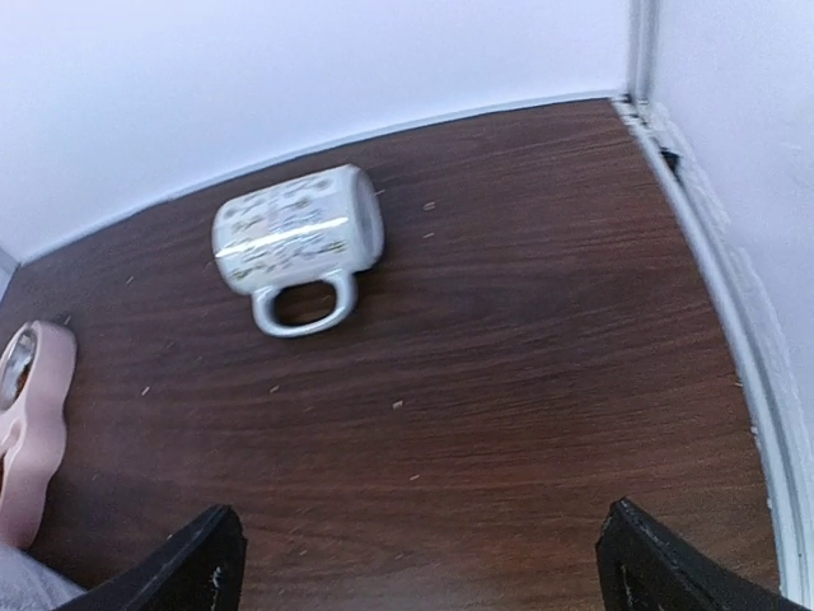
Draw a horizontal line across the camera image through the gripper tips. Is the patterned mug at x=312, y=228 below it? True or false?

false

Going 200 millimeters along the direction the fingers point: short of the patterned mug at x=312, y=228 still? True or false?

true

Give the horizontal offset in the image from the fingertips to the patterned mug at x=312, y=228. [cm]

7.6 centimeters to the left

